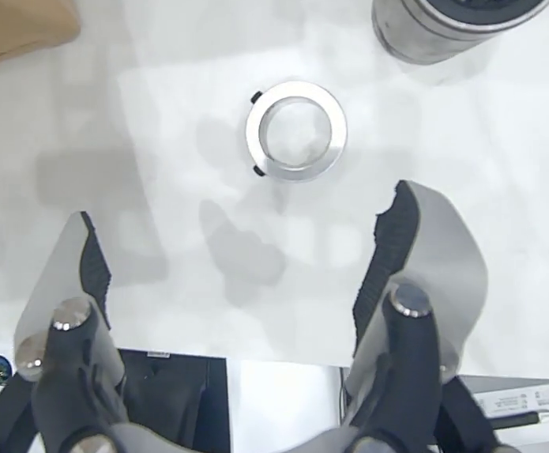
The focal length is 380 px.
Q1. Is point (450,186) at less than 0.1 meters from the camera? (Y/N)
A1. N

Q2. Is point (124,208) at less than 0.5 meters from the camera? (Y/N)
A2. Y

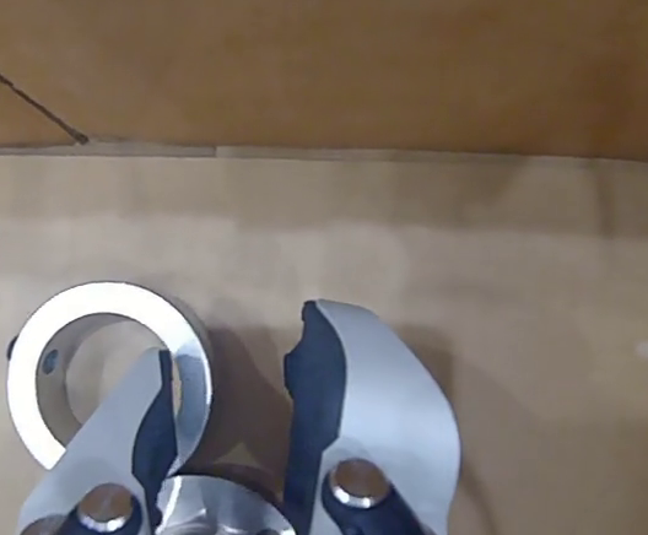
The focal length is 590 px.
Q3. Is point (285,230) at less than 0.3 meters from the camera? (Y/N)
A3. Y

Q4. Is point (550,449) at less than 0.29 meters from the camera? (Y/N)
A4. Y

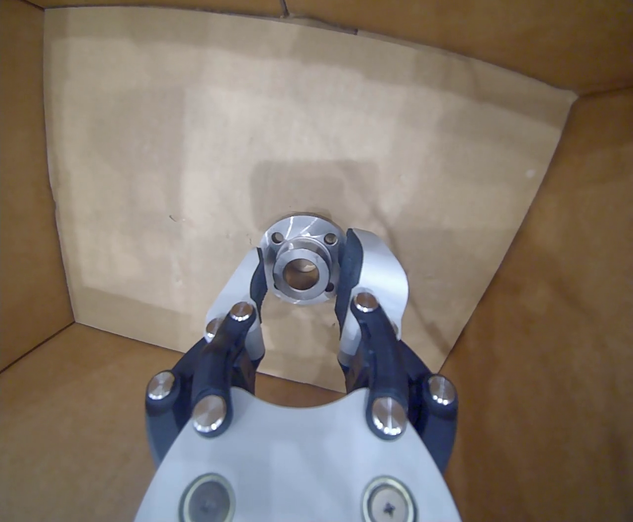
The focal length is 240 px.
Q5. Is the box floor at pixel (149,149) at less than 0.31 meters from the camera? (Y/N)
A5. Y

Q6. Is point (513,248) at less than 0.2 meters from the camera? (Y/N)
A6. Y

